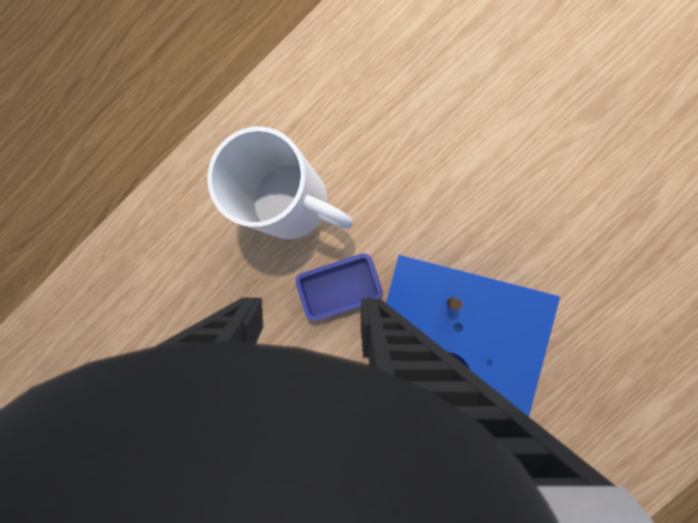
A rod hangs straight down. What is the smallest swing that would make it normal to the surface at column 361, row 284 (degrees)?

0 degrees

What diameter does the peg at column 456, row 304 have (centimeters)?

0.9cm

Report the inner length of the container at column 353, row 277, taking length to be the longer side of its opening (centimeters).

6.6cm

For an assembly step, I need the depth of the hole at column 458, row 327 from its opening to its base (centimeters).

0.6cm

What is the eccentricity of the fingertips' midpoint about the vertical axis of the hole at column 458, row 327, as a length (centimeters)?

8.0cm

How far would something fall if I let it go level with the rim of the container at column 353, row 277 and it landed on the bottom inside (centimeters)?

1.2cm

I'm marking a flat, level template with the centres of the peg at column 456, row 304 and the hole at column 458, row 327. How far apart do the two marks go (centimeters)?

2.0cm

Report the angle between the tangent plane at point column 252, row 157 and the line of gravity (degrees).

0 degrees

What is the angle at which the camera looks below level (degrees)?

83 degrees

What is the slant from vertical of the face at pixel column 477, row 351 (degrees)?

90 degrees

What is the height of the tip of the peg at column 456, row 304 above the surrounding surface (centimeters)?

2.2cm

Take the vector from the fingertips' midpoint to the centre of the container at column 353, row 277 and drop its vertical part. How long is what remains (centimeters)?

2.5cm

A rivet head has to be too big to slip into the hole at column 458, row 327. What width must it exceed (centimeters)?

0.7cm

